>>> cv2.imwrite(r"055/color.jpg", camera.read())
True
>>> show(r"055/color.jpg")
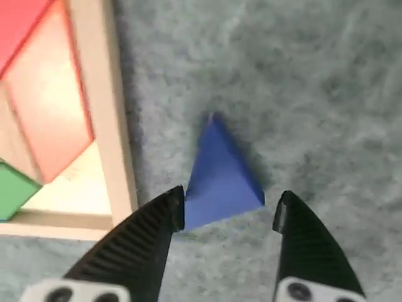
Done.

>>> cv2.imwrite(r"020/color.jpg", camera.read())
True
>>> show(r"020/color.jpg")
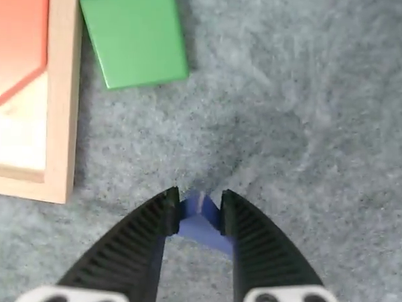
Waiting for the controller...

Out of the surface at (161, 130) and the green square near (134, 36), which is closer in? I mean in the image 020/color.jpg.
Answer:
the green square near (134, 36)
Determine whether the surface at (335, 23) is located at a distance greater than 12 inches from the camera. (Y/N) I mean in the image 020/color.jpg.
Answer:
N
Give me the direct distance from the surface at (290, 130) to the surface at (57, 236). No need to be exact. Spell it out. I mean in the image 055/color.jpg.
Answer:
five inches
